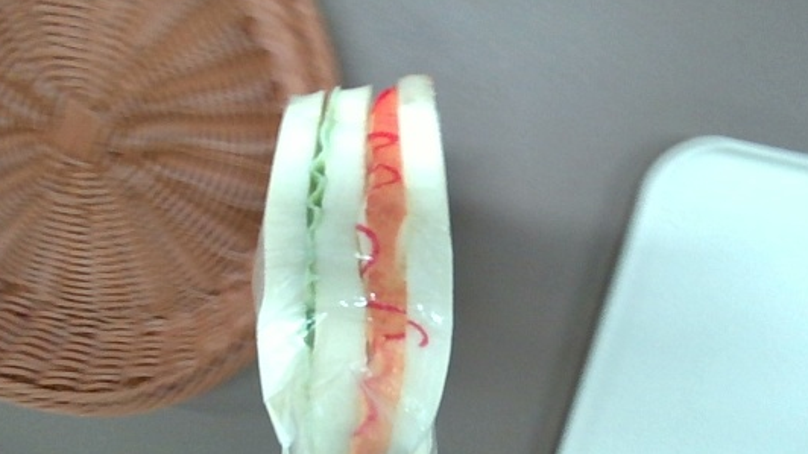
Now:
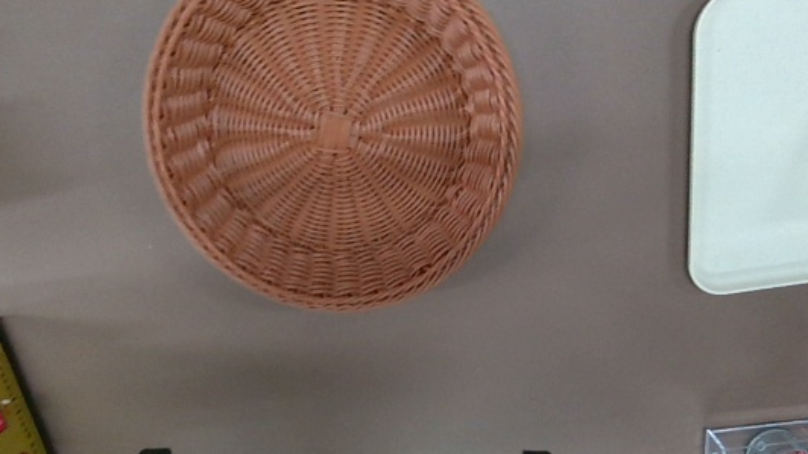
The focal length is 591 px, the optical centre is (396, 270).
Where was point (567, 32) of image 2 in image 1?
[464, 116]
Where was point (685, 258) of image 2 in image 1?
out of view
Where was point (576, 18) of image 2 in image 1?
[483, 102]
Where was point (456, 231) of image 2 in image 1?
[202, 344]
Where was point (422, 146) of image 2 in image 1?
[203, 201]
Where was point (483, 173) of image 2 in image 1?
hidden
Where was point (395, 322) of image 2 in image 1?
[112, 432]
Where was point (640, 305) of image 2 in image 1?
out of view
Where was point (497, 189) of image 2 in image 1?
hidden
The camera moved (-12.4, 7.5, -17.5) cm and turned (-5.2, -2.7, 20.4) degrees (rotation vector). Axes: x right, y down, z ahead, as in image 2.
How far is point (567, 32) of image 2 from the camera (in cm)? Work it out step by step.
Match in image 1: (464, 116)
Lens distortion: small
With the camera's turn undone = (464, 116) rotated by (5.2, 2.7, -20.4) degrees = (424, 38)
Disparity in x = 424 - 567 = -143 px
Pixels from centre = 424 - 396 = 28 px
Depth = (focal length * move right - pixels from centre * move ahead) / disparity = (591 * (-12.4) - 28 * (-17.5)) / (-143) = (-7328.4 - (-490)) / (-143) = -6838.4 / (-143) = 47.8 cm
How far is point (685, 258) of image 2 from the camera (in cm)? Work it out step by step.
Match in image 1: out of view, so can't triangulate
Estimated depth ≈ 54.5 cm
